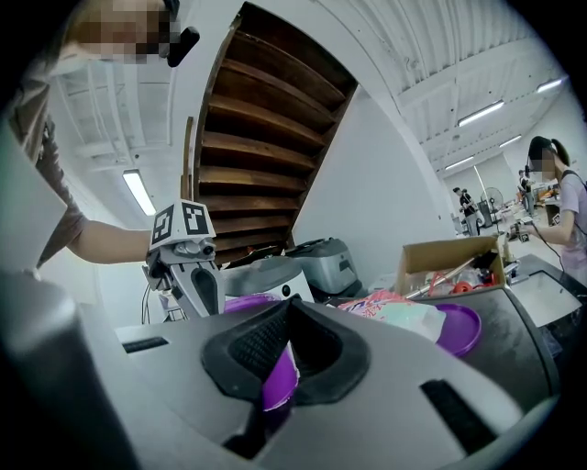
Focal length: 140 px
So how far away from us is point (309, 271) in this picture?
About 1083mm from the camera.
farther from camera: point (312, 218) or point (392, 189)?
Point (312, 218).
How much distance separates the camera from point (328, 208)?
That's 1487mm.
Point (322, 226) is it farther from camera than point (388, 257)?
Yep
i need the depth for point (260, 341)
The depth is 65mm.
